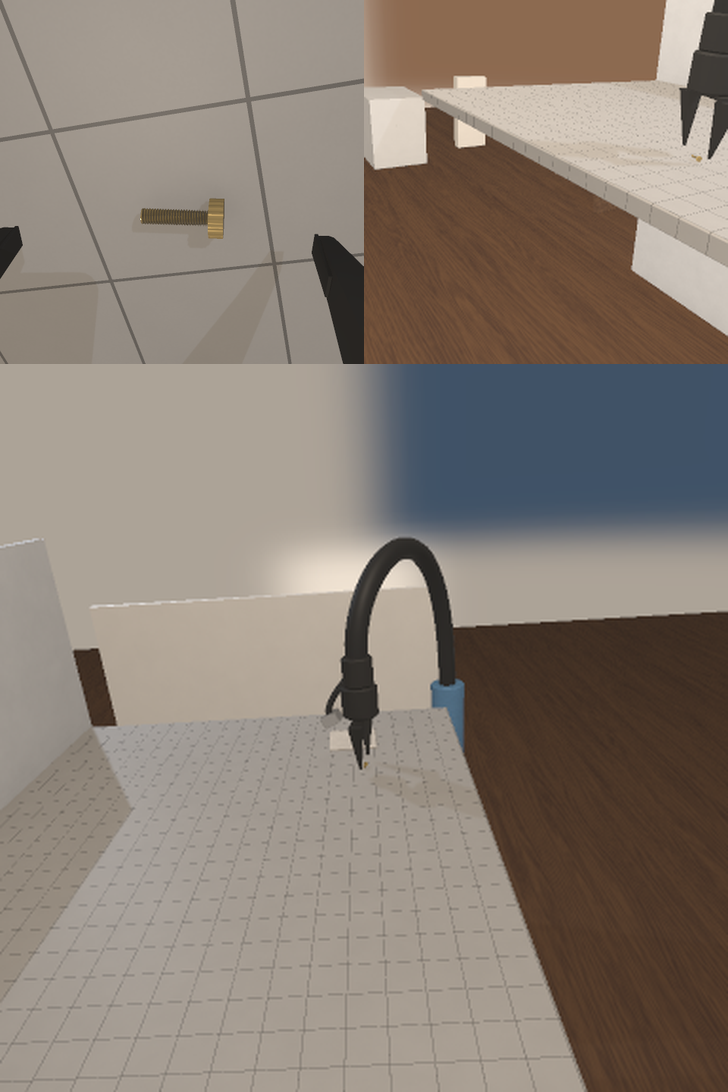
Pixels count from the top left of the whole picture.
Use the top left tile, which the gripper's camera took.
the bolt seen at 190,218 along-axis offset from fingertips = 8 mm
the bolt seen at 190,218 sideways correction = right by 5 mm
